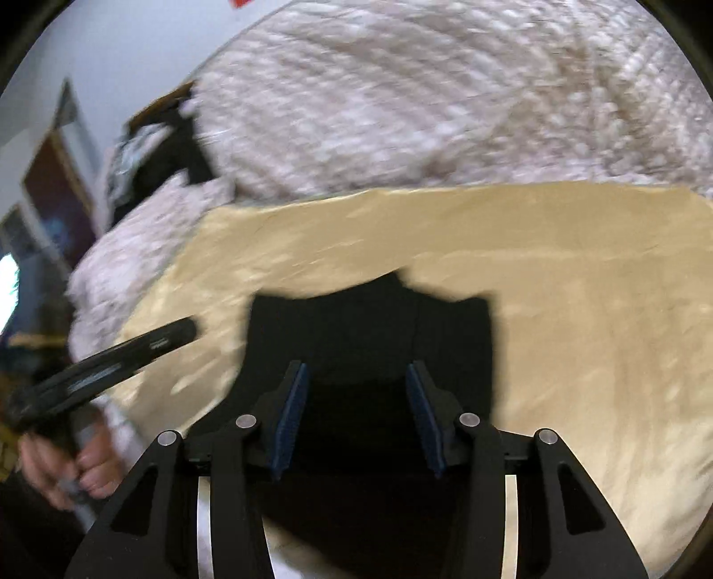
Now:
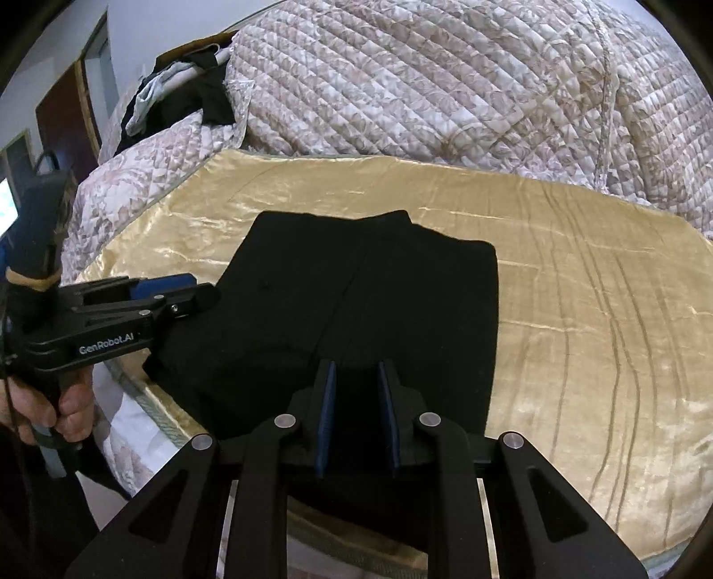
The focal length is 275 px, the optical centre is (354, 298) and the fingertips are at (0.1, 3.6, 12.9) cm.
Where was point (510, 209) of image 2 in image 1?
[507, 233]
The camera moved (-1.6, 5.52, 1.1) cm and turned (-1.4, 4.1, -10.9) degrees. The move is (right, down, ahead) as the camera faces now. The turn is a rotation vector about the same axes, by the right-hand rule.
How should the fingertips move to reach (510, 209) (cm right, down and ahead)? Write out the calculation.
Match in image 1: (507, 233)
Lens distortion: too large to triangulate
Depth ≈ 26.2 cm
Right of the camera ≈ 17.6 cm
Down from the camera ≈ -10.0 cm
From the fingertips = (right, down, depth) - fingertips = (17.6, -10.0, 26.2) - (0.1, 3.6, 12.9) = (17.5, -13.6, 13.3) cm
If I closed now, would that point be between the fingertips? no
